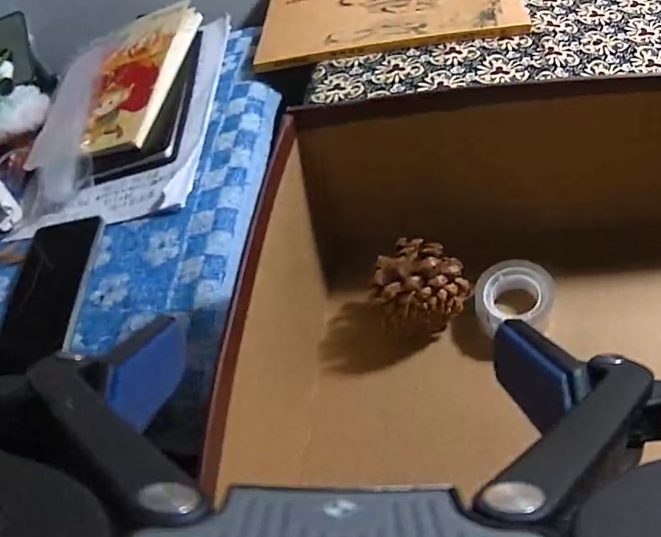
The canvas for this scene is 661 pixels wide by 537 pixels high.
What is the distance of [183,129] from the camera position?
483 millimetres

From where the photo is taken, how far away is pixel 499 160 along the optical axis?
0.938 feet

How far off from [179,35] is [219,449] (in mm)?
456

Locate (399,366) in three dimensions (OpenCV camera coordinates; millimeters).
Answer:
(35, 51, 299)

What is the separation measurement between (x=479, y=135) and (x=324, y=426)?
6.42 inches

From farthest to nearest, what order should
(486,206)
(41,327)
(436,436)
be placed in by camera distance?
(41,327), (486,206), (436,436)

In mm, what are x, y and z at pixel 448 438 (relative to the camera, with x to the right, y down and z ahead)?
(56, 83, 269)

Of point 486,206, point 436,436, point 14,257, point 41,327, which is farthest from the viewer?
point 14,257

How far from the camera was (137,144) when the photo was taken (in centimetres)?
45.9

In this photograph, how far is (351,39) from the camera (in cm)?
47.5

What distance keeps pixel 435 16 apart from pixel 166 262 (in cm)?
30.5

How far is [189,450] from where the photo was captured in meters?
0.325

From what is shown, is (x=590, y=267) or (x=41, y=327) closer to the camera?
(x=590, y=267)

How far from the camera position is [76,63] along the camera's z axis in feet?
1.761

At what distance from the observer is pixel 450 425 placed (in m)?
0.273

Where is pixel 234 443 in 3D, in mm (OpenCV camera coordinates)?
(-34, 63, 201)

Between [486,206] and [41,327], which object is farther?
[41,327]

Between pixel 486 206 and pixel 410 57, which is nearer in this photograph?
pixel 486 206

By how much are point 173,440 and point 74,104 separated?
0.346m

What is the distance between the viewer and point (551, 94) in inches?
9.86

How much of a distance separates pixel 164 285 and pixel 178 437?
0.355ft

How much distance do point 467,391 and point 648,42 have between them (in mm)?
332

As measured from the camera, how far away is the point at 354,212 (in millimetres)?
326
